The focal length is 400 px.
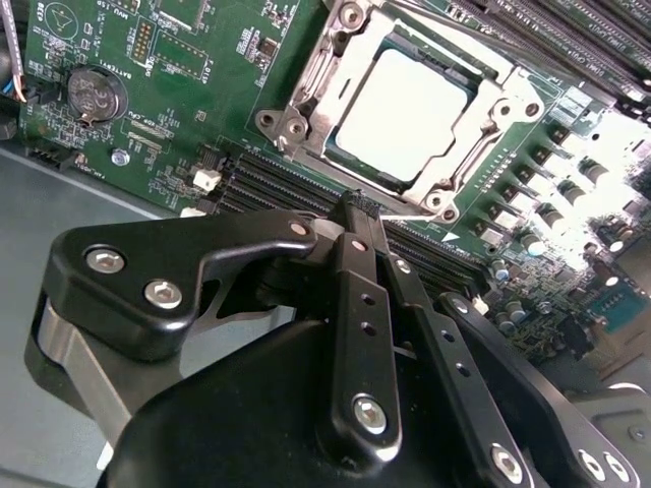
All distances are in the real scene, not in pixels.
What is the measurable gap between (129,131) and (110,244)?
11.9cm

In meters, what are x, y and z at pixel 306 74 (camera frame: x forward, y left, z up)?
(0.155, 0.007, 0.065)

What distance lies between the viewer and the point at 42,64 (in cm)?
16.2

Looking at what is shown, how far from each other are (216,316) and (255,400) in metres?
0.039

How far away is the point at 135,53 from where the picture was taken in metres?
0.158

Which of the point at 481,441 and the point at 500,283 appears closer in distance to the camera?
the point at 481,441

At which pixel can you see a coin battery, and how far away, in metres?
(95, 94), 0.161 metres

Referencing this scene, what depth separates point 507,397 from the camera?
9.5 centimetres

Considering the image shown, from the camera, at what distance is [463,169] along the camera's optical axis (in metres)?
0.174

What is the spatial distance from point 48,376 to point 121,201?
12.6 centimetres

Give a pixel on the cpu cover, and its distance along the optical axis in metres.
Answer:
(306,97), 0.159 metres

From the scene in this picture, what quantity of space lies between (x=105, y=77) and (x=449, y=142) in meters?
0.141

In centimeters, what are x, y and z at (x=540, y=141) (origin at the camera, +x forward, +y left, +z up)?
(17.1, -9.3, 4.3)

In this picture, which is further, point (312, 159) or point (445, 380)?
point (312, 159)

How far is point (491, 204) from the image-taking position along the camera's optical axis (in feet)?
0.618

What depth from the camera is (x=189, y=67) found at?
0.160 meters

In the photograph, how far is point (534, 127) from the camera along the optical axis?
0.551 ft

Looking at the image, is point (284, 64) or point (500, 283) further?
point (500, 283)

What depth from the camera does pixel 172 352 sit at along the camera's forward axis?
0.072m
